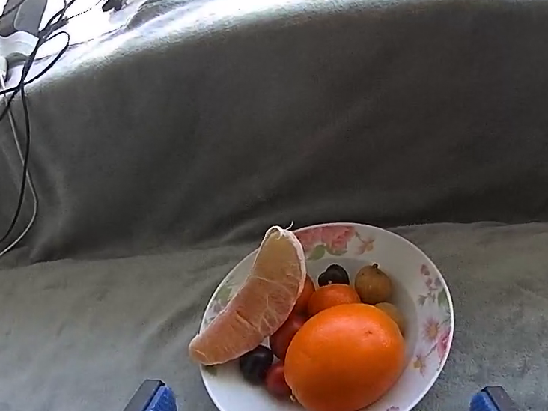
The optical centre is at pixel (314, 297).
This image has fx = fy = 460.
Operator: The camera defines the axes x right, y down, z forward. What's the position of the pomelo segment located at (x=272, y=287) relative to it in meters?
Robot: (-0.030, 0.012, 0.295)
